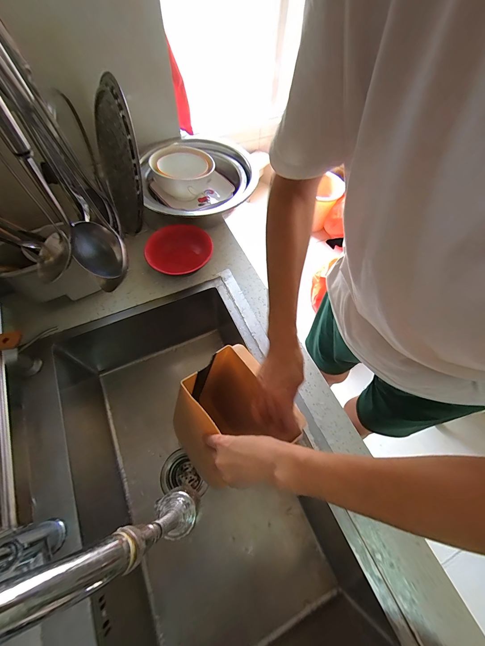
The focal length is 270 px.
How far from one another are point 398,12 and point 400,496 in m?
0.355

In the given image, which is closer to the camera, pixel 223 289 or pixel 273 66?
pixel 223 289

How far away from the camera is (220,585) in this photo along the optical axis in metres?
0.539

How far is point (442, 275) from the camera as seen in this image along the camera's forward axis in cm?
21.5

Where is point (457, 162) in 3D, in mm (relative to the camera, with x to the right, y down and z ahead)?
(139, -104, 173)

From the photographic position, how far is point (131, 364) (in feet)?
2.260

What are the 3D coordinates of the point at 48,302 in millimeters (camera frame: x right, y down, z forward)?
(-384, -40, 529)

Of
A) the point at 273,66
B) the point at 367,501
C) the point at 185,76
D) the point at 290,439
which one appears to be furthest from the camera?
the point at 273,66

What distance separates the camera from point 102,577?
0.491 ft

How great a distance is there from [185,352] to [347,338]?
1.405 ft

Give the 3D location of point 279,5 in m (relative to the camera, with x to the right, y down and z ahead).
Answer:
(0.153, -1.305, 1.098)

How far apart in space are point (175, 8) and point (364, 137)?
994mm

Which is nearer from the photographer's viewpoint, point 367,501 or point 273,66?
point 367,501

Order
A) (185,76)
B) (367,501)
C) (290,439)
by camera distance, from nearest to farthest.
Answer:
(367,501) → (290,439) → (185,76)

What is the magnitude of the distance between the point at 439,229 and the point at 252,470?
0.324 metres

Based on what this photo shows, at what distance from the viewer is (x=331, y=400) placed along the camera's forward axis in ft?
1.626

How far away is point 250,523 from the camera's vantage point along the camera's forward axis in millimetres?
547

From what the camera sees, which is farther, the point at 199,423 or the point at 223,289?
the point at 223,289

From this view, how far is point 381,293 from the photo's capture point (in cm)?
29.1

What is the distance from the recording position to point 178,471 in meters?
0.627

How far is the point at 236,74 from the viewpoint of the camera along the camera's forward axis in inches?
47.48

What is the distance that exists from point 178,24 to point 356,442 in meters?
1.257

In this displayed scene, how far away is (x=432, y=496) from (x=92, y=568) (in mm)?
260
